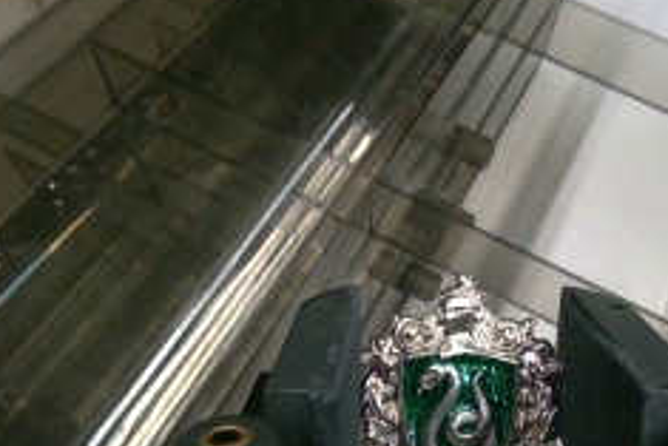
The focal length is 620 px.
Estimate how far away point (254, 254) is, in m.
0.093
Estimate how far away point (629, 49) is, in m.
0.277
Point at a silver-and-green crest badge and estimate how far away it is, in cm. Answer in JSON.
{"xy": [459, 407], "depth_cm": 8.7}
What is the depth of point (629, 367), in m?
0.077
